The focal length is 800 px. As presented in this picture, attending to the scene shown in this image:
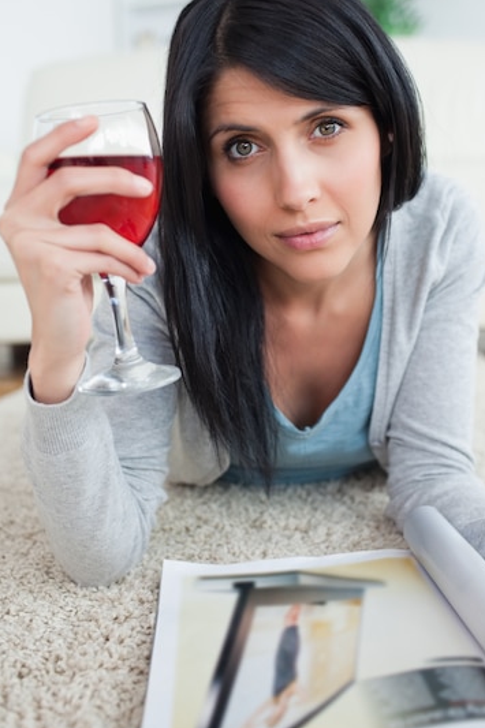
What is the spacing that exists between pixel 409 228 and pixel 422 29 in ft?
12.9

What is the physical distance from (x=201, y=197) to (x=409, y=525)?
48cm

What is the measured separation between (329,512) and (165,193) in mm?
565

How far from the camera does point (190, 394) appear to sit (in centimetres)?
111

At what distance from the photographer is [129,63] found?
3.20 meters

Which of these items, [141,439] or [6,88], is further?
[6,88]

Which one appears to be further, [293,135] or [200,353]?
[200,353]

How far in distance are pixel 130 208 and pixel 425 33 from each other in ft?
14.8

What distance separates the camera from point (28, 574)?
1.07m

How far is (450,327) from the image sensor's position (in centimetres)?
116

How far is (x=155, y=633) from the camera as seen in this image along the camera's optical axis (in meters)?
0.82

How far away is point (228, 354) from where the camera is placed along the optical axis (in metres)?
1.12

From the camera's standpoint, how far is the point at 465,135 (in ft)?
9.63

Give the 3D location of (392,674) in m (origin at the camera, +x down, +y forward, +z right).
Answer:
(0.26, 0.67, 0.12)

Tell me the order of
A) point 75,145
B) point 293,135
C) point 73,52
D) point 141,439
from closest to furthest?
point 75,145, point 293,135, point 141,439, point 73,52

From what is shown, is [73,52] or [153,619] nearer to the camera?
[153,619]

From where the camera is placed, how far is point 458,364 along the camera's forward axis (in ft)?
3.76

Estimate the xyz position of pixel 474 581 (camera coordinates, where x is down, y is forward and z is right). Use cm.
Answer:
(21, 77, 22)

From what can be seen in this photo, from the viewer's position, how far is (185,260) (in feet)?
3.48

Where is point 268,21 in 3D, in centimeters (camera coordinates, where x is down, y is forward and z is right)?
(-39, 91, 3)

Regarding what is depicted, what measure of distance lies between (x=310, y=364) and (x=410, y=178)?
1.09ft

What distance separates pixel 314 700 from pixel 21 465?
112 cm

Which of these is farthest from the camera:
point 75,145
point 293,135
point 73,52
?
point 73,52
